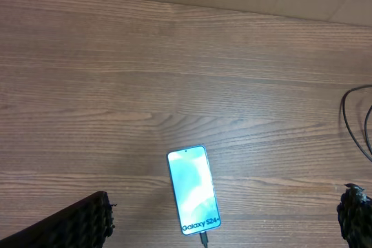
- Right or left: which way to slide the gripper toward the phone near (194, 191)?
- left
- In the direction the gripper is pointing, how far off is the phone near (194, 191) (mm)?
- 256 mm
